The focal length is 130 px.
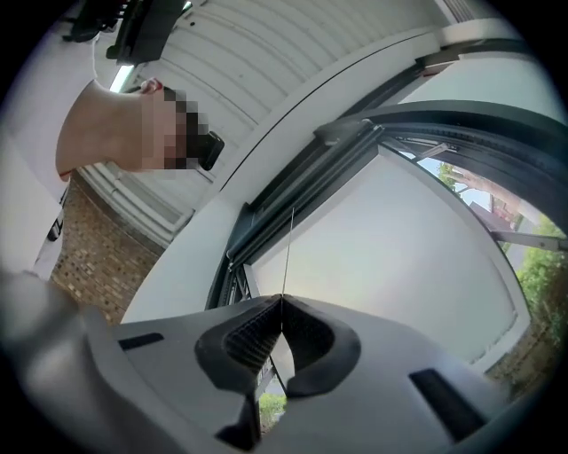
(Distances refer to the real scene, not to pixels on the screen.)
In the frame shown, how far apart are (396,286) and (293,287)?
0.34 meters

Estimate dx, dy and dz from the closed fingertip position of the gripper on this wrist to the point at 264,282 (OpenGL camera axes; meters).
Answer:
(-0.075, -0.188, -0.468)

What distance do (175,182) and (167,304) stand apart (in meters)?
1.55

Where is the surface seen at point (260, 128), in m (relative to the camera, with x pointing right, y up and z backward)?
(-0.197, 0.864, -0.994)

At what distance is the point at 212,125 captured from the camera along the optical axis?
1.06 metres

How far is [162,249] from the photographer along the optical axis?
52.95 inches

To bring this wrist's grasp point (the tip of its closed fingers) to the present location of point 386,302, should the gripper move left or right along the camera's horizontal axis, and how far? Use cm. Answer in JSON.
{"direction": "right", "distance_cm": 29.3}

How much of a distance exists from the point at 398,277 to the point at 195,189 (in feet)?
6.02

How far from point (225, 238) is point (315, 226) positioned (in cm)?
54.4

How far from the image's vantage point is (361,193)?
43.4cm

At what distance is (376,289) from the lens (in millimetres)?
321

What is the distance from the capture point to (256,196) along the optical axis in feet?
4.09

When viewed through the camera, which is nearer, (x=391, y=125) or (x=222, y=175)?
(x=391, y=125)

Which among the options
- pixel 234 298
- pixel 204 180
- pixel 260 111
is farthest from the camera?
pixel 204 180

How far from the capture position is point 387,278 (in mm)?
313

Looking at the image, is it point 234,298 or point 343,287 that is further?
point 234,298

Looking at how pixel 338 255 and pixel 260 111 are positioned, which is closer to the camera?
pixel 338 255

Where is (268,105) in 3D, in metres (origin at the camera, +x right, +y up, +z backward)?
(-0.143, 1.179, -1.027)

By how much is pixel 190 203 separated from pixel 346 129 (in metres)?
1.75

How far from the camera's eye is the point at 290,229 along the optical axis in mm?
554

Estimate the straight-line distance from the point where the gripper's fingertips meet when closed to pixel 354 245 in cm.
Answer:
38.0

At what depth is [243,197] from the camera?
1.24 m

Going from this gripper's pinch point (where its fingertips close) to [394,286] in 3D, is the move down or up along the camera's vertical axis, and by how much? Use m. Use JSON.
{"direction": "down", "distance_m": 0.109}

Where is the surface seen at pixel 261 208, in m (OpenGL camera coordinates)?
(-0.197, 0.176, -1.185)

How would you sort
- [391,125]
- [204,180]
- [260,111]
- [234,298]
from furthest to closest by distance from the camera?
[204,180]
[260,111]
[234,298]
[391,125]

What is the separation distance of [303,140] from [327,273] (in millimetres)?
1066

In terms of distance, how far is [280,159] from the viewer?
3.556 ft
